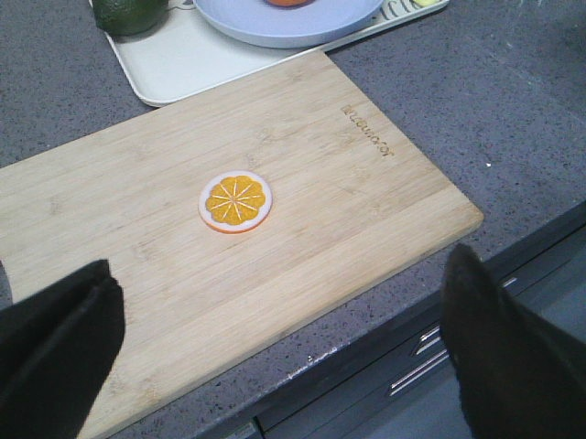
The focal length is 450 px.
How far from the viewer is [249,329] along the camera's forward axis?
0.966ft

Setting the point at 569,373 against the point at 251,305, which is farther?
the point at 251,305

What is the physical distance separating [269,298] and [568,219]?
0.246 meters

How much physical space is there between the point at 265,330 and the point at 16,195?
0.230 m

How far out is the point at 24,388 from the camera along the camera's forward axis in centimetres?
6.8

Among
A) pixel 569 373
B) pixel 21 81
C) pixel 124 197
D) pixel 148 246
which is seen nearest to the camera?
pixel 569 373

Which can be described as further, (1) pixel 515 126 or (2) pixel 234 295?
(1) pixel 515 126

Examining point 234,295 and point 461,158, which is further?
point 461,158

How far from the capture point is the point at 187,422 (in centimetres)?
27.0

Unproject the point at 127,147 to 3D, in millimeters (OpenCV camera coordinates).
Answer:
(-143, -44, 388)

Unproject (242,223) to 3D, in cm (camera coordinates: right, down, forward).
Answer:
(-3.9, 1.8, 33.7)

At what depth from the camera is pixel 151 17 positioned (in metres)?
0.485

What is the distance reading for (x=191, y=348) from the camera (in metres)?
0.288

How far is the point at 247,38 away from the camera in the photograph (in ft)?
1.529

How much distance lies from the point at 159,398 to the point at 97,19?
1.274 feet

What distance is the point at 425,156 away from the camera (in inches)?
14.62

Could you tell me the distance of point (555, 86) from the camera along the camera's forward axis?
0.425 meters

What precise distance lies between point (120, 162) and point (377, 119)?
22.4 centimetres

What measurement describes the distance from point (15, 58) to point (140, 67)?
142 mm

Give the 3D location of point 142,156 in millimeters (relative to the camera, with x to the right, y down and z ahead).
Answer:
(-128, -36, 381)

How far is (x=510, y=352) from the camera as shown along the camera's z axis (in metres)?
0.078

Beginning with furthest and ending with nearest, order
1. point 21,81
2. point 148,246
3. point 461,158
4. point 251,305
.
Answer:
point 21,81
point 461,158
point 148,246
point 251,305

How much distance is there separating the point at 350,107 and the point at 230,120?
0.109 m
